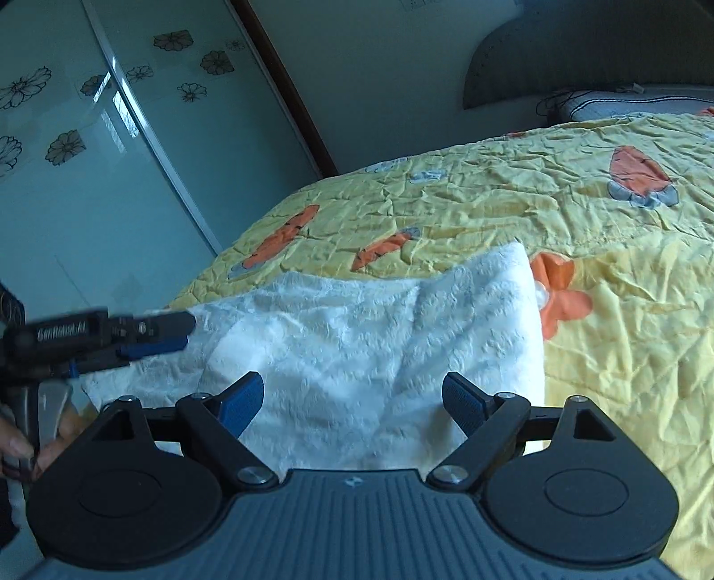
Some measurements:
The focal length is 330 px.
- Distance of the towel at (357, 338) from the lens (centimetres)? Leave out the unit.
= 24.8
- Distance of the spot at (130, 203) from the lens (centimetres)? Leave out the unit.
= 79.4
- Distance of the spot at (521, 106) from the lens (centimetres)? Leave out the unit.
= 105.1
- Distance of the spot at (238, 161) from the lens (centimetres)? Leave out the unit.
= 118.8
